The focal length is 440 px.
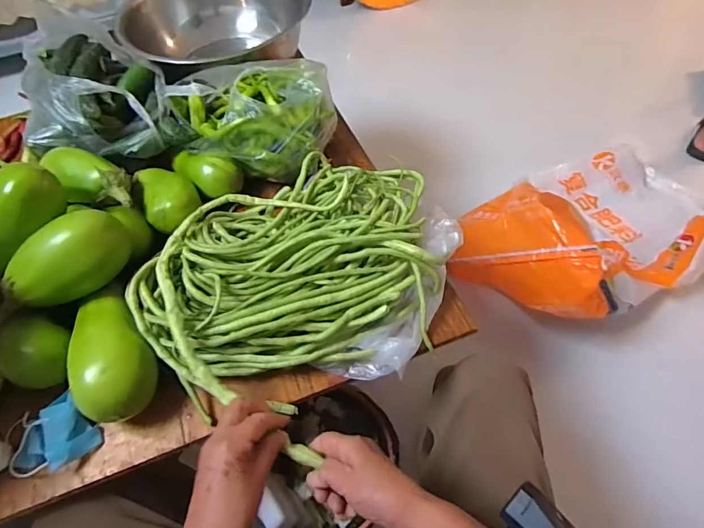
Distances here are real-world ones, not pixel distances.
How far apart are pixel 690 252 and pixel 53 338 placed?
1.301 meters

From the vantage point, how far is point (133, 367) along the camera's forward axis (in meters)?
0.479

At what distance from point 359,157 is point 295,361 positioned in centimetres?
38.6

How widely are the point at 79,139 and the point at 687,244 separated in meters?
1.302

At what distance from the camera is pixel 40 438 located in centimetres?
48.3

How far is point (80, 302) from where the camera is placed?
0.523 meters

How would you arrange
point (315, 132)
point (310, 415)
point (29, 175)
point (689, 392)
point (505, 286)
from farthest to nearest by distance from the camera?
point (689, 392) → point (505, 286) → point (310, 415) → point (315, 132) → point (29, 175)

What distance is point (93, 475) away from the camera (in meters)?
0.485

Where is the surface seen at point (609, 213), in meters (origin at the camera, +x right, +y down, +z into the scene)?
(0.728, -0.143, 1.285)

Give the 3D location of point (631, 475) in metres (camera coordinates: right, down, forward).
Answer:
(0.753, 0.573, 1.229)

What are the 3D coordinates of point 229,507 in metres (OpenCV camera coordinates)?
(-0.101, 0.199, 0.355)

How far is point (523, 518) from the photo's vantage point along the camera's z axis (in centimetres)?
34.3

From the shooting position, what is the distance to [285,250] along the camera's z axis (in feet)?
1.844

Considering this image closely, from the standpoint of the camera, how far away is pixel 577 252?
0.848 meters

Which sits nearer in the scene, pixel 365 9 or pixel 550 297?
pixel 550 297

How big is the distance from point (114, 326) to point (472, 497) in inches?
17.35

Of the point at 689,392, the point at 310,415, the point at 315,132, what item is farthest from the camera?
the point at 689,392

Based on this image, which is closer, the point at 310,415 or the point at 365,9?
the point at 310,415

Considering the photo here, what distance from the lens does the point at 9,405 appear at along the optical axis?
0.513m

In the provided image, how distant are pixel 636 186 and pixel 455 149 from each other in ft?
1.872

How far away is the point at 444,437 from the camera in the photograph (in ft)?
1.847

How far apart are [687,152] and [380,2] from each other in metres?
1.330

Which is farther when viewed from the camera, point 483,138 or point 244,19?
point 483,138
